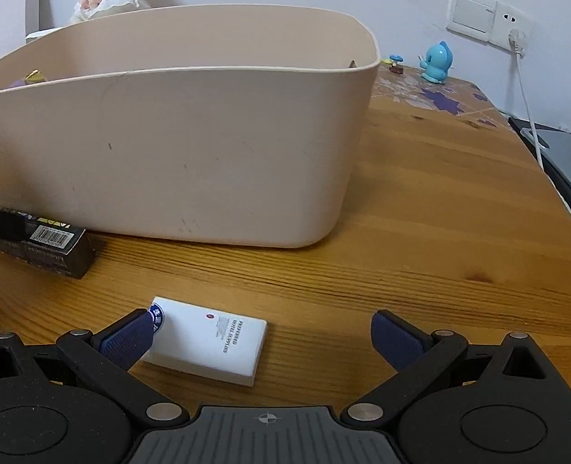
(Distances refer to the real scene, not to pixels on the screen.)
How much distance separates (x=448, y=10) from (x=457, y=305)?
528mm

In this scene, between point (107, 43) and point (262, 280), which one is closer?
point (262, 280)

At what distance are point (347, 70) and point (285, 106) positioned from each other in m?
0.03

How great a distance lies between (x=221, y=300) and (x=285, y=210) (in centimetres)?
6.2

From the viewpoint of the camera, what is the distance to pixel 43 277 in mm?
184

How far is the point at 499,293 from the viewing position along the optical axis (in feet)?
0.65

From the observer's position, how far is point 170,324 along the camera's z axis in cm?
15.7

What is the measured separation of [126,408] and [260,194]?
0.12 m

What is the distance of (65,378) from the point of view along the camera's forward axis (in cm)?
7.5

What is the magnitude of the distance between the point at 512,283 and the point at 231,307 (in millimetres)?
194

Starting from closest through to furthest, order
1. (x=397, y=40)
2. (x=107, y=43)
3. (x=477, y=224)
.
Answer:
(x=477, y=224) < (x=107, y=43) < (x=397, y=40)

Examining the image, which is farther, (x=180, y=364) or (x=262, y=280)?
(x=262, y=280)

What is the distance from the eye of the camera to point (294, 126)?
13.4cm

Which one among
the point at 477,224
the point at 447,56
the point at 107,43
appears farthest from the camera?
the point at 447,56

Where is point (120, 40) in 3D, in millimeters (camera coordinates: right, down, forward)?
(-166, -197, 280)

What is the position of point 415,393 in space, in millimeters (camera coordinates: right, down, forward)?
(28, 34, 64)

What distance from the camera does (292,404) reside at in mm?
146

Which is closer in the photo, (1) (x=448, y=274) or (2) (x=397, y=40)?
(1) (x=448, y=274)

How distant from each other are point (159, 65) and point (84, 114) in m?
0.21

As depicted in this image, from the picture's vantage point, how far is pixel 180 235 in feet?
0.63

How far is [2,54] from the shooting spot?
46.1 centimetres

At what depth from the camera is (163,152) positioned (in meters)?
0.14

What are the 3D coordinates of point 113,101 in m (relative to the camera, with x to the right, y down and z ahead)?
(-0.072, -0.055, 0.124)
